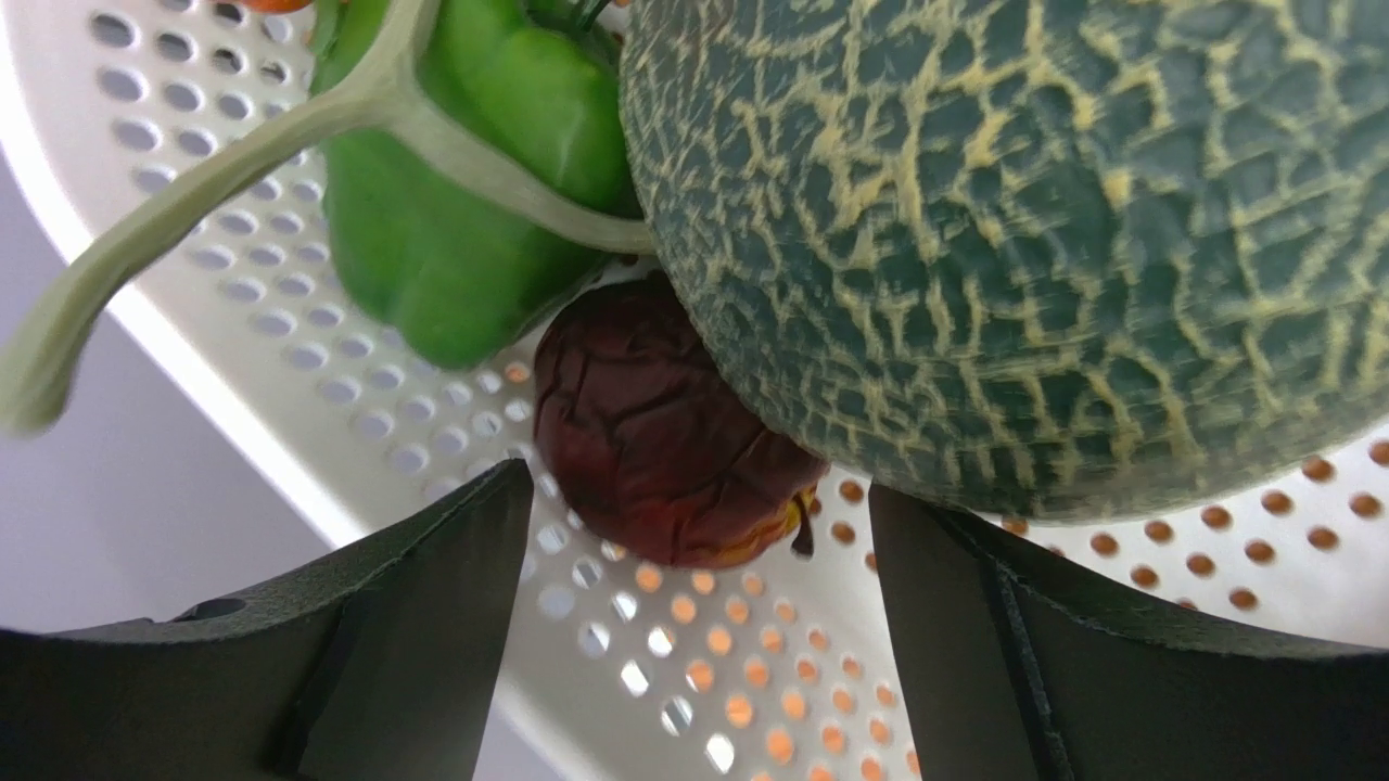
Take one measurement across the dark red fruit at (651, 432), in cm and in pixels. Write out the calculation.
Physical size: about 6.6 cm
Endpoints: (553, 320), (759, 555)
Size in pixels = sqrt((759 - 553)^2 + (555 - 320)^2) = 313 px
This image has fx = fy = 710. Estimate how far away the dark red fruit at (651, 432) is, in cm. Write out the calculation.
Depth = focal length * physical size / size in pixels = 710 * 6.6 / 313 = 15.0 cm
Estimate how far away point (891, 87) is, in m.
0.069
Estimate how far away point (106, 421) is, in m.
0.178
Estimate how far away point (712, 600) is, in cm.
16.7
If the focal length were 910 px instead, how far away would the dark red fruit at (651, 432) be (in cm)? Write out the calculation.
Depth = focal length * physical size / size in pixels = 910 * 6.6 / 313 = 19.2 cm
